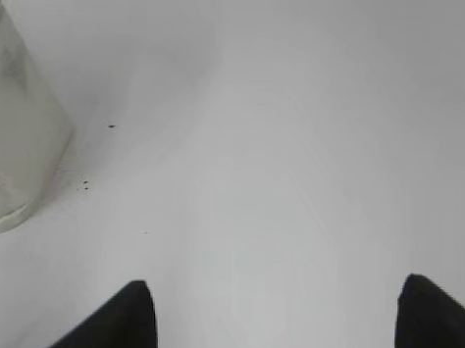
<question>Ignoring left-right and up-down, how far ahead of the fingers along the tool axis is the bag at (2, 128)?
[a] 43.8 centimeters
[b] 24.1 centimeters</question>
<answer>b</answer>
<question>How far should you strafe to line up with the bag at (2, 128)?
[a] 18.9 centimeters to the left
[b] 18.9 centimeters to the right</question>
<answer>a</answer>
